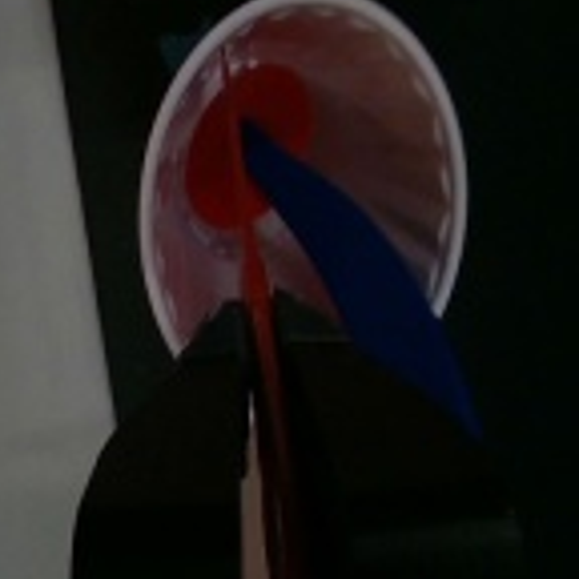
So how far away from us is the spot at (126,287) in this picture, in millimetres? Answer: Roughly 298 millimetres
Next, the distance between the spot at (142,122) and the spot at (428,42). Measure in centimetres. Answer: Roughly 14.5 centimetres
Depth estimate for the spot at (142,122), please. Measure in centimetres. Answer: Roughly 28.5 centimetres
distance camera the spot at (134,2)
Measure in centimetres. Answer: Roughly 27.4 centimetres
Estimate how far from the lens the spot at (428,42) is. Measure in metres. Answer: Roughly 0.317 metres
